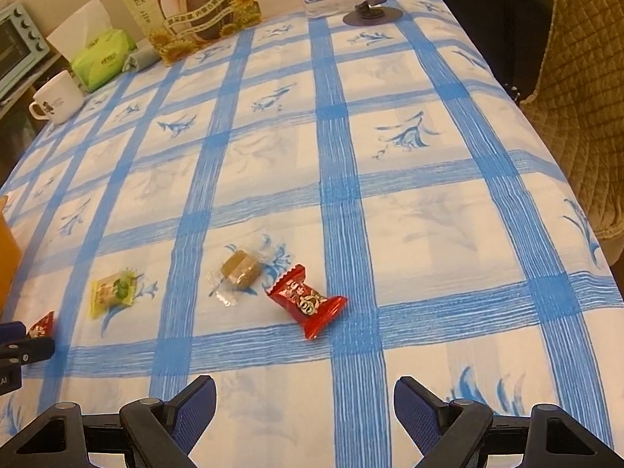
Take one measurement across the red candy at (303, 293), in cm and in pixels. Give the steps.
Actual span ≈ 3.8 cm
Opposite edges: (284, 274), (330, 321)
Span in pixels = √((330 - 284)² + (321 - 274)²) = 66 px
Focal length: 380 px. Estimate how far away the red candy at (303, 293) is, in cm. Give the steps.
Depth = focal length · actual span / span in pixels = 380 · 3.8 / 66 = 21.9 cm
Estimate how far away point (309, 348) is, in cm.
21.1
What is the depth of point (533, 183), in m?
0.226
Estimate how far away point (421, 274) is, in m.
0.216
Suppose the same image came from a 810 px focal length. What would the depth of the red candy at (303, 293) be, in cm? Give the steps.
Depth = focal length · actual span / span in pixels = 810 · 3.8 / 66 = 46.6 cm
